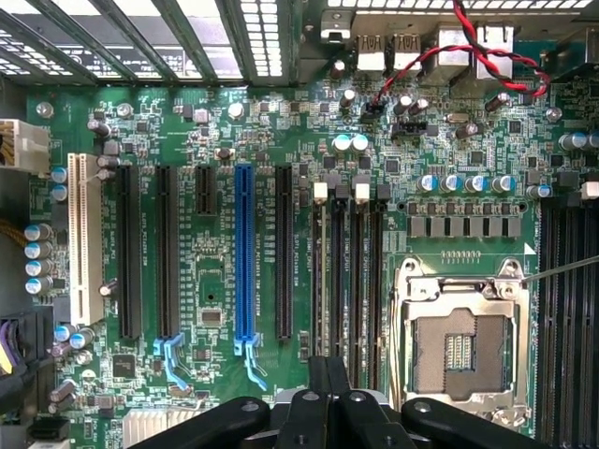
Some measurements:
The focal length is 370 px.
* **the spot at [88, 325] depth from viewpoint:** 19.8 centimetres
* **the spot at [263, 257] depth (from camera):** 19.9 centimetres
* **camera range to the spot at [577, 108]:** 19.9 centimetres
* **est. distance the spot at [174, 374] to the spot at [577, 108]:** 25.7 centimetres
* **depth reading for the spot at [262, 230]:** 19.8 centimetres
* **the spot at [410, 54] distance to camera:** 18.1 centimetres
